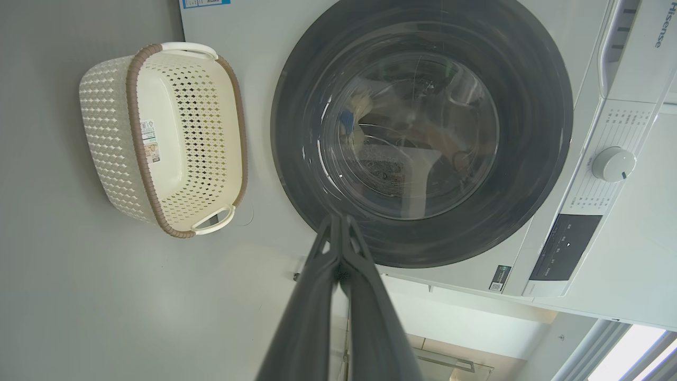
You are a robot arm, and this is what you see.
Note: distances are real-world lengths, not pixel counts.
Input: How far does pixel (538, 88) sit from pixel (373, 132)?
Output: 260mm
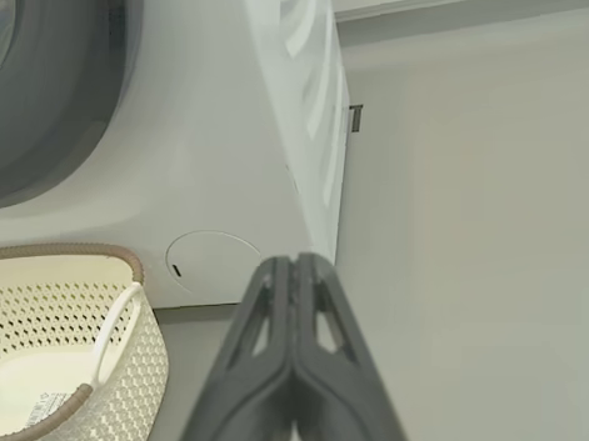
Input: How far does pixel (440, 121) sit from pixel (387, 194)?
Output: 179mm
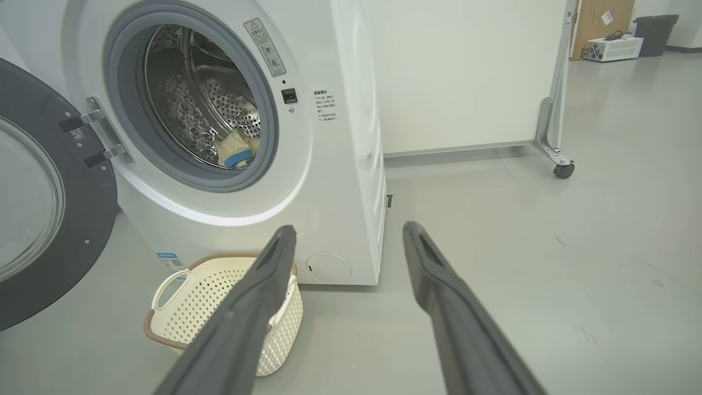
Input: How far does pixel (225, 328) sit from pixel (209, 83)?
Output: 826mm
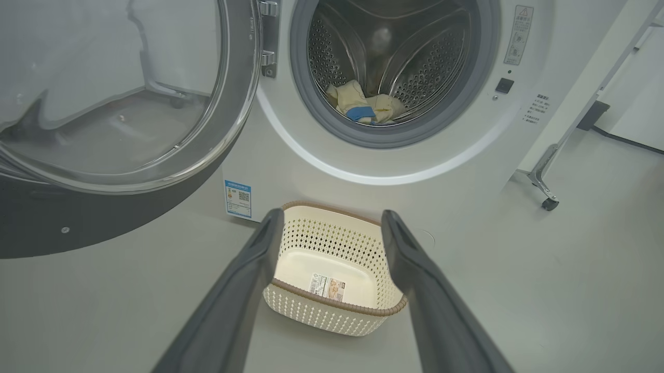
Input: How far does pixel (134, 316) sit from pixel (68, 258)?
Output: 224mm
